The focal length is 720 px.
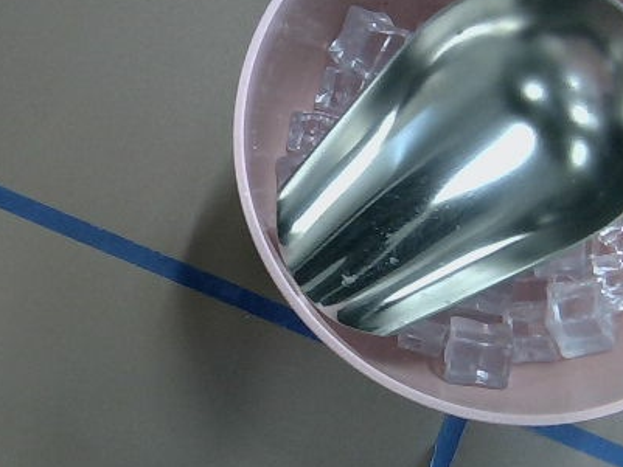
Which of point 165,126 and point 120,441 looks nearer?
point 120,441

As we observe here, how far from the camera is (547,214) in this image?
0.28m

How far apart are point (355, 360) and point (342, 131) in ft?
0.30

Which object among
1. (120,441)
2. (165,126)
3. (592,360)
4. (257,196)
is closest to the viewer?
(257,196)

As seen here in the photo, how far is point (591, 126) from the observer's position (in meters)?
0.28

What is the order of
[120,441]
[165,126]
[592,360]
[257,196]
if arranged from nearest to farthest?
[257,196]
[592,360]
[120,441]
[165,126]

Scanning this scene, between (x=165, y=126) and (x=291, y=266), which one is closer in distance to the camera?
(x=291, y=266)

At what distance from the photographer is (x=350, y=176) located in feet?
0.93

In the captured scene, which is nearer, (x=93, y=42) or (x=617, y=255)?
(x=617, y=255)

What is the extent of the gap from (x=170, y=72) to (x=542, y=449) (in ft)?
0.83

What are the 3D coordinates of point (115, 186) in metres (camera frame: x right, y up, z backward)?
(-0.094, 0.023, -0.341)

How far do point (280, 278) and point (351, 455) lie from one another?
0.12m

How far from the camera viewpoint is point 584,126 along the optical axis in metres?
0.28

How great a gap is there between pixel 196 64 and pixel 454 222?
0.16 meters

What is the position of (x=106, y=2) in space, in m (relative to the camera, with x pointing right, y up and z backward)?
(-0.102, 0.115, -0.357)

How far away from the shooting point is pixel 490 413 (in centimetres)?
24.9

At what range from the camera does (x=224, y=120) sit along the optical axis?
35.3cm

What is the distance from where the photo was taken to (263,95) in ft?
0.93

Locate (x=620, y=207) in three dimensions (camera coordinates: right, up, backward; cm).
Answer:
(11.0, 0.9, -27.0)

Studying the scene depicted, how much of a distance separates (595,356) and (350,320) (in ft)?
0.33

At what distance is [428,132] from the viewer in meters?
0.28

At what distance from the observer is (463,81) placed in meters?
0.28

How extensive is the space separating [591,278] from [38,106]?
263 millimetres
